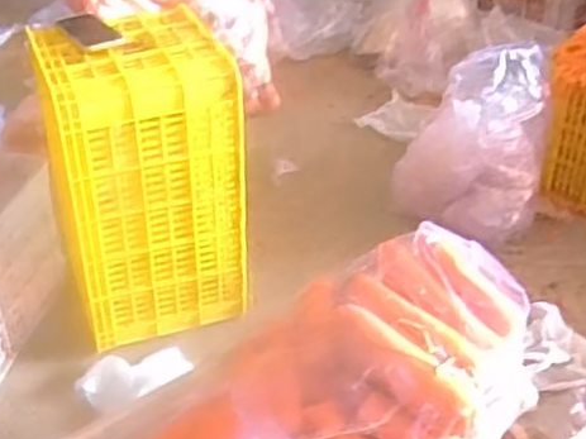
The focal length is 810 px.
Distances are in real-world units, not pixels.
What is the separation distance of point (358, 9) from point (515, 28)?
1.578 feet

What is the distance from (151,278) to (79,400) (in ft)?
0.845

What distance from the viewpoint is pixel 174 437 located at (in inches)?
38.21

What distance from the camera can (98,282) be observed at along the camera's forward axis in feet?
4.595

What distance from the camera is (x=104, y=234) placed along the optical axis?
1.354 m

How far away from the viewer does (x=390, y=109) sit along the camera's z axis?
2240 mm

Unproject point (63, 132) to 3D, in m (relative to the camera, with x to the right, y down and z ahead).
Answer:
(-0.358, -0.133, 1.223)

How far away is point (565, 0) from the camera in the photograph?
2524 millimetres

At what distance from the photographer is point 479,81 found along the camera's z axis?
1730 millimetres

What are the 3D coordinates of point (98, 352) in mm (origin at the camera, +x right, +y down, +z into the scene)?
(-364, 247, 1436)

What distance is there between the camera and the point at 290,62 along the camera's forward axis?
257.2 cm

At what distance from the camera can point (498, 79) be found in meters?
1.720

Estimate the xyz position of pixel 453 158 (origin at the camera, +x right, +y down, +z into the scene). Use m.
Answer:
(0.312, -0.115, 1.747)

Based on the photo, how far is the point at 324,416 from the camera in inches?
36.06
